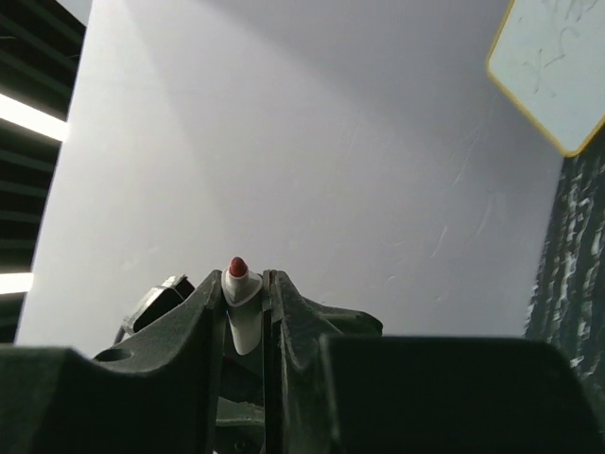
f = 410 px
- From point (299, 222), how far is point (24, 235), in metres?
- About 2.210 metres, straight-line.
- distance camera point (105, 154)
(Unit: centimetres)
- The depth is 82.1 centimetres.
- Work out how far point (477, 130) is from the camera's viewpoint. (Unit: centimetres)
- Around 70.7 centimetres.
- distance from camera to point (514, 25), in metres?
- About 0.584 metres from the camera.
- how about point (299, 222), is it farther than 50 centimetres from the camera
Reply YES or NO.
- YES
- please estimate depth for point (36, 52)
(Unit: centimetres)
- Close to 200.8 centimetres.
